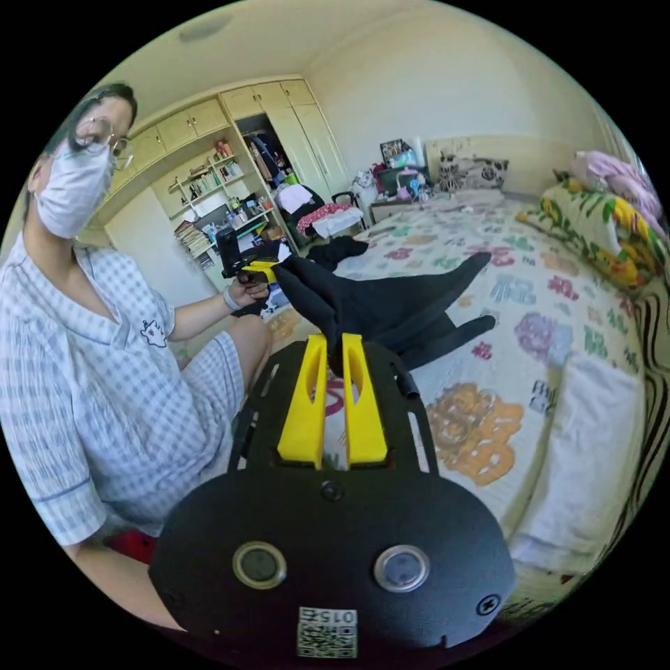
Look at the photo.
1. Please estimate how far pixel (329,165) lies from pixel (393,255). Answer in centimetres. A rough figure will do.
approximately 244 cm
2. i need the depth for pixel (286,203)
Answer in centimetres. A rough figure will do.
approximately 168 cm
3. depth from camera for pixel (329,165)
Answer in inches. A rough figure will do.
approximately 83 in
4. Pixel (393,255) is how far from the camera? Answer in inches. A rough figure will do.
approximately 32 in
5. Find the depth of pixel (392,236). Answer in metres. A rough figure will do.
approximately 1.01 m
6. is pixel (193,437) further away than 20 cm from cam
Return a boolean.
true
